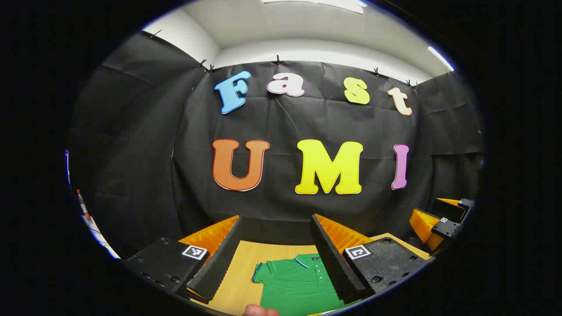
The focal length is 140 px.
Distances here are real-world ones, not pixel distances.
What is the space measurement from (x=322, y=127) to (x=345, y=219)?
56.2cm

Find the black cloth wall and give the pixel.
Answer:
[308, 210]

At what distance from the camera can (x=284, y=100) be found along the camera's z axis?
28.81 inches

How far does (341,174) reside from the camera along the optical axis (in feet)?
2.120

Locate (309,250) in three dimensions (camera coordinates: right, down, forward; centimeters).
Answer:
(14.8, 51.3, 55.4)

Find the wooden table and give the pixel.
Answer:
(235, 280)

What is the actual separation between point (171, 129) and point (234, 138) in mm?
389

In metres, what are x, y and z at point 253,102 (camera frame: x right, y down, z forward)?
(-0.151, -0.390, 0.748)

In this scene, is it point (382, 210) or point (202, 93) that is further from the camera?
point (202, 93)

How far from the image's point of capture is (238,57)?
2.724 feet

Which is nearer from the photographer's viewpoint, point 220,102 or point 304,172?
point 304,172

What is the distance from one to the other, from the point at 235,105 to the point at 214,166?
42.3 centimetres

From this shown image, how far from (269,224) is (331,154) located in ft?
1.665

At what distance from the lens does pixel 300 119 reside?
709mm

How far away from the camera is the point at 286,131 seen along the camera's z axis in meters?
0.704

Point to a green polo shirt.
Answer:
(294, 283)

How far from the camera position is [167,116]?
55.9cm

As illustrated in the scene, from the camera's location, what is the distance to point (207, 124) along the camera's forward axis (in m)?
0.716

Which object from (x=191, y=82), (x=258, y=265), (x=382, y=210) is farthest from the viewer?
(x=191, y=82)

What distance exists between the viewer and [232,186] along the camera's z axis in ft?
2.212
